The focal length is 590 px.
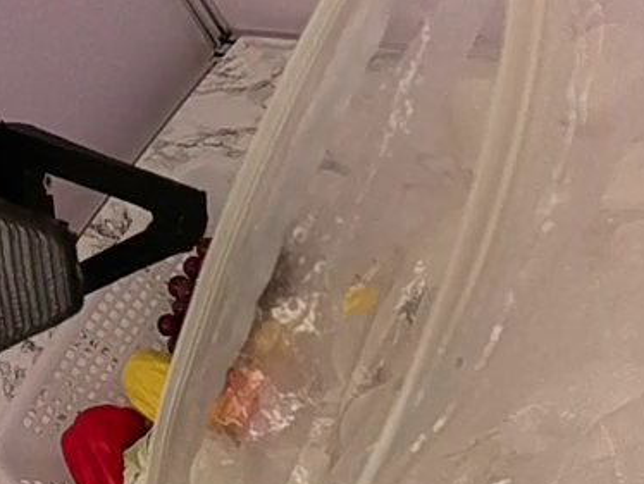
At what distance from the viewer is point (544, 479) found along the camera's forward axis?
1.180 ft

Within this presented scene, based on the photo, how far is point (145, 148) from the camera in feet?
2.575

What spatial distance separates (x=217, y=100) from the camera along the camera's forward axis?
0.764m

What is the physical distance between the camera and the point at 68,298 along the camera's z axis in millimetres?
90

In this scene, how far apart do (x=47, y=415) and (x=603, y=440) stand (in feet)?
1.452

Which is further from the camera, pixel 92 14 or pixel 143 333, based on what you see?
pixel 92 14

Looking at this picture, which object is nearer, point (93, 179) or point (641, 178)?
point (93, 179)

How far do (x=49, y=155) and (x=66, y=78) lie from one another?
25.09 inches

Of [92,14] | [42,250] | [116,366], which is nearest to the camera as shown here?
[42,250]

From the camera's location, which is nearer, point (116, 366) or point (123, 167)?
point (123, 167)

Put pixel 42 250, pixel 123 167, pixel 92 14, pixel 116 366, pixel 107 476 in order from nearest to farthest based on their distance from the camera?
pixel 42 250
pixel 123 167
pixel 107 476
pixel 116 366
pixel 92 14

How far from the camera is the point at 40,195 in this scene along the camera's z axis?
17.4 cm

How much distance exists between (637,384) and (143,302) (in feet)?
1.374

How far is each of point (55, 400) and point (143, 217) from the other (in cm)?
27.6

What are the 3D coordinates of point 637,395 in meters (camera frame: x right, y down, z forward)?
(0.219, 0.103, 0.362)

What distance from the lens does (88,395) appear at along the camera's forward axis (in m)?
0.493

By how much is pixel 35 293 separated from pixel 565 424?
369 millimetres

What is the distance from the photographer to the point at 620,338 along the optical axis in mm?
380

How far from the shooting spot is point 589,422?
364mm

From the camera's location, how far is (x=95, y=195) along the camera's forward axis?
764 millimetres

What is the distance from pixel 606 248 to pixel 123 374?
0.428 meters

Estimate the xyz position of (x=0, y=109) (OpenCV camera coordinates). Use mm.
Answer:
(-397, -168, 652)

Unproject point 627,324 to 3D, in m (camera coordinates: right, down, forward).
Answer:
(0.217, 0.057, 0.382)
